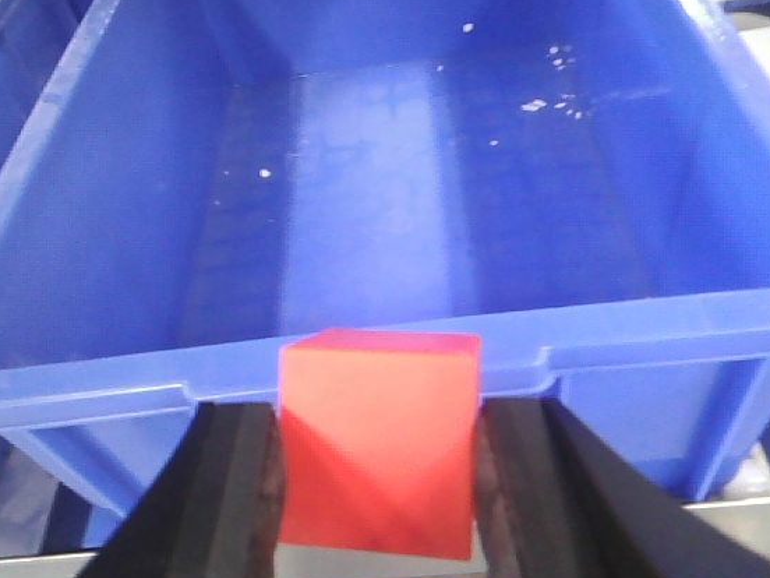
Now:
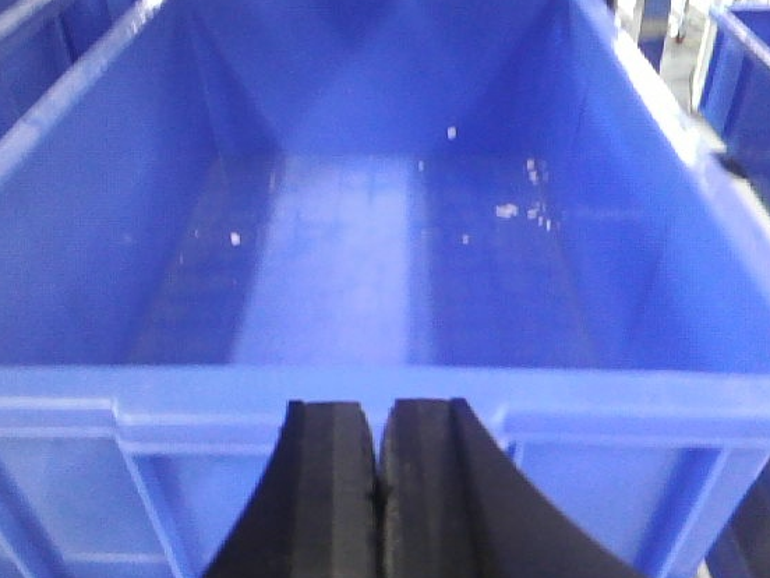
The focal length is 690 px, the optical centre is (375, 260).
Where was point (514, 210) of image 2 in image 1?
[541, 105]
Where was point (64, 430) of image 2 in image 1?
[144, 412]
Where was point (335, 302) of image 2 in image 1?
[372, 227]
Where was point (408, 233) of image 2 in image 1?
[435, 145]
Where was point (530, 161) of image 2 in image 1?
[554, 47]
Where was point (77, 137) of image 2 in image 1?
[96, 106]
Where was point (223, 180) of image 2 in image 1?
[244, 113]
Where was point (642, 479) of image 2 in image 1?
[688, 387]
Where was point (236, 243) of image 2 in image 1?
[267, 179]
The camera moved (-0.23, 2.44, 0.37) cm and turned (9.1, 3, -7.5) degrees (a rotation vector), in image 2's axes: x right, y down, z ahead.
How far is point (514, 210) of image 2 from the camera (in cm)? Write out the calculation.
Same point in image 1: (541, 105)
Lens distortion: small
Corrected for the turn = (541, 105) rotated by (-9.1, -3, 7.5) degrees = (511, 238)
Disparity in y = 238 − 210 = 28 px
Pixels from centre = 238 − 260 = -22 px
Depth = (focal length × move down − pixels from centre × move ahead) ÷ disparity = (690 × 2.44 − (-22) × 0.37) ÷ 28 = (1683.6 − (-8.14)) ÷ 28 = 1691.74 ÷ 28 = 60.4 cm
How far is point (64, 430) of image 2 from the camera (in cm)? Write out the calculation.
Same point in image 1: (144, 412)
Lens distortion: small
Corrected for the turn = (144, 412) rotated by (-9.1, -3, 7.5) degrees = (64, 499)
Disparity in y = 499 − 430 = 69 px
Pixels from centre = 499 − 260 = 239 px
Depth = (focal length × move down − pixels from centre × move ahead) ÷ disparity = (690 × 2.44 − 239 × 0.37) ÷ 69 = (1683.6 − 88.43) ÷ 69 = 1595.17 ÷ 69 = 23.1 cm
